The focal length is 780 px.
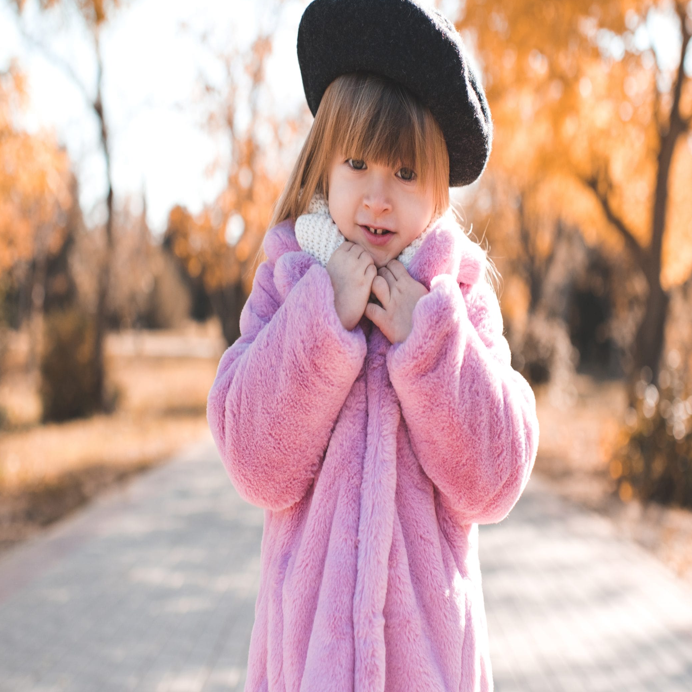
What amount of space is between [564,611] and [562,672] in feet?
2.69

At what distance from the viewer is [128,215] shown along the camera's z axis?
996 inches

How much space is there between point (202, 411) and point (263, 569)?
11771 millimetres

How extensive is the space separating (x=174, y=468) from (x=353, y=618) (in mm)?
7707

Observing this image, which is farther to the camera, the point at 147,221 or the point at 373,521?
the point at 147,221

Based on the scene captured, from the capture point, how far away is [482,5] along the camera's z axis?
829 cm

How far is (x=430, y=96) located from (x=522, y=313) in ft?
63.7

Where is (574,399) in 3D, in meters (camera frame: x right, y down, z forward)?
(4.62, 1.09, 15.52)

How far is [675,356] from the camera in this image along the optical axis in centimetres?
839

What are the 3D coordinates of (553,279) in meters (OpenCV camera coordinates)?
(5.77, -1.85, 21.52)

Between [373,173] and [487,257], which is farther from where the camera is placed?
[487,257]

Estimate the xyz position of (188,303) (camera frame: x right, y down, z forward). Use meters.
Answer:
(-8.54, -2.31, 42.52)

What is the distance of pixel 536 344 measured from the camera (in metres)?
15.6

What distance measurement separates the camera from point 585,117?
857cm

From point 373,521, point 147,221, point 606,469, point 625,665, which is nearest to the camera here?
point 373,521

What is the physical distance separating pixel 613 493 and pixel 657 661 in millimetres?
3853

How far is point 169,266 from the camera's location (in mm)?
38828

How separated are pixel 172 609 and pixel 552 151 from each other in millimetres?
6398

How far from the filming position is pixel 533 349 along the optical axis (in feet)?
51.0

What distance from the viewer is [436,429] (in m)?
1.34

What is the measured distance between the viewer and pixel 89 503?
707 centimetres

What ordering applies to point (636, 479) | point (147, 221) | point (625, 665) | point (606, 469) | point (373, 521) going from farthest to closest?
point (147, 221)
point (606, 469)
point (636, 479)
point (625, 665)
point (373, 521)
